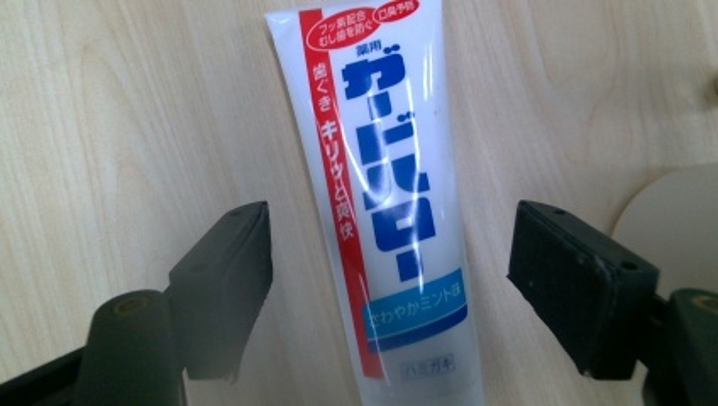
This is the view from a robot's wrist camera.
Kindly provide the distance between pixel (126, 230) and the tube located at (385, 210).
about 3.9 inches

The tube located at (385, 210) is how far from the camera?
about 4.2 inches

How far away does pixel (361, 83) sit from the point where this was shot?
about 4.4 inches

Tell me the distance between the camera and pixel (380, 337).
about 4.2 inches

Ranking pixel (126, 230) and pixel (219, 337) by distance from the camera, which comes out farther?
pixel (126, 230)

